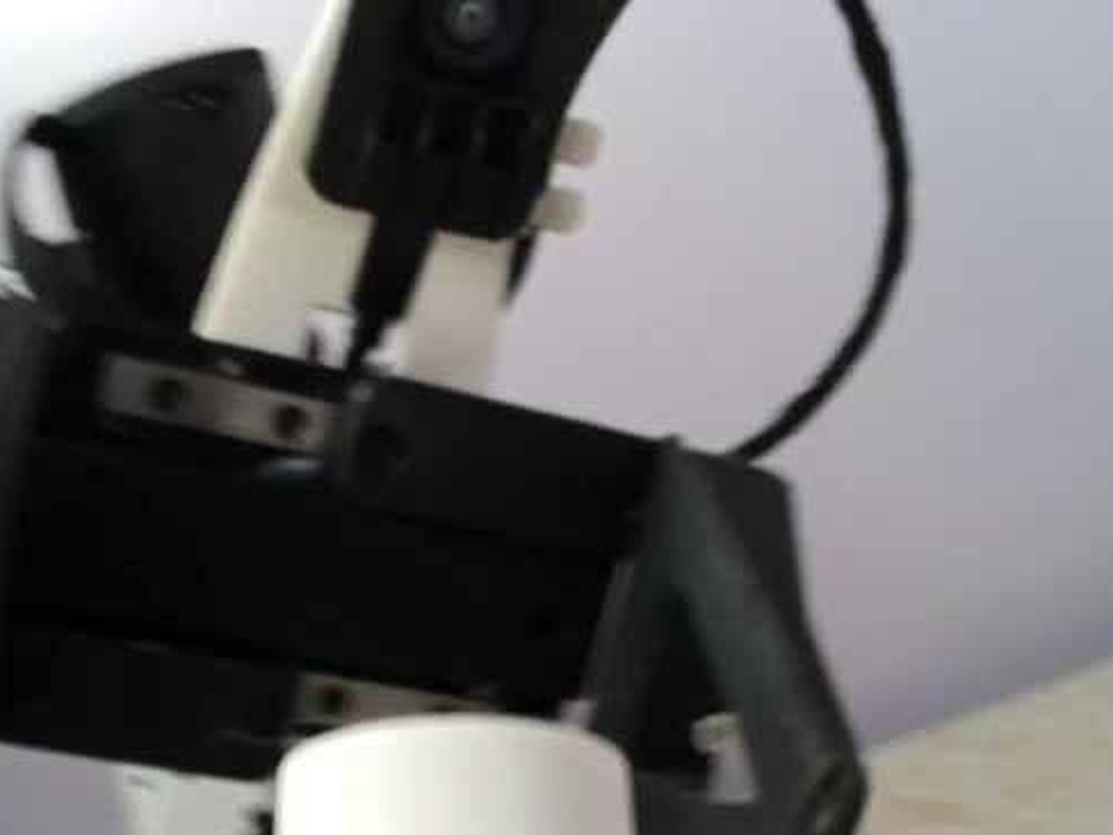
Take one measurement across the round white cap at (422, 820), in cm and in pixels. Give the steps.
Actual size ≈ 2.6 cm
Opposite edges: (277, 827), (631, 812)
Apparent size = √((631 − 277)² + (827 − 812)²) = 354 px
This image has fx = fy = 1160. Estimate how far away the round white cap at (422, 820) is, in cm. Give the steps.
Distance from the camera = focal length × actual size / apparent size = 1160 × 2.6 / 354 = 8.5 cm
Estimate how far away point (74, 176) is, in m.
0.239
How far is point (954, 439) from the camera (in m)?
0.720
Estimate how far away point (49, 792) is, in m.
0.758
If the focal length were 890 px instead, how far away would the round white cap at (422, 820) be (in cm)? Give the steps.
Distance from the camera = focal length × actual size / apparent size = 890 × 2.6 / 354 = 6.5 cm
